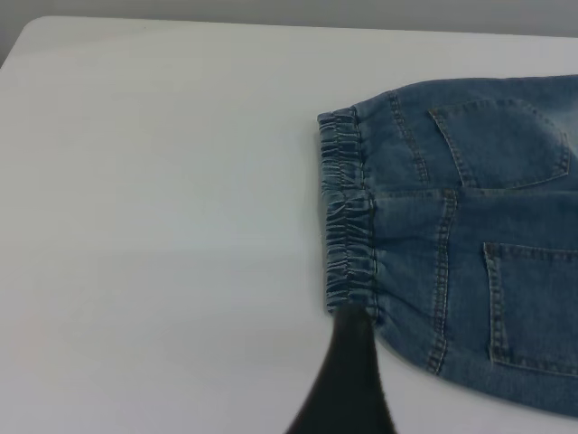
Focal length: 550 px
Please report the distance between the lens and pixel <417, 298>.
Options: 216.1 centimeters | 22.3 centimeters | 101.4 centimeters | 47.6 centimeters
47.6 centimeters
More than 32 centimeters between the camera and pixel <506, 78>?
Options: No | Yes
Yes
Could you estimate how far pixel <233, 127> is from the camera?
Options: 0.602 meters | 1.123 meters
0.602 meters
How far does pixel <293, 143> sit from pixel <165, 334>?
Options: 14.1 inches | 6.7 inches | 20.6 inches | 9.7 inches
9.7 inches
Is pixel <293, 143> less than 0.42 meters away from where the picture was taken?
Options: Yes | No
No
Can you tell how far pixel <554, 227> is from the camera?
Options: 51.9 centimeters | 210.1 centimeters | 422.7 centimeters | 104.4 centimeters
51.9 centimeters
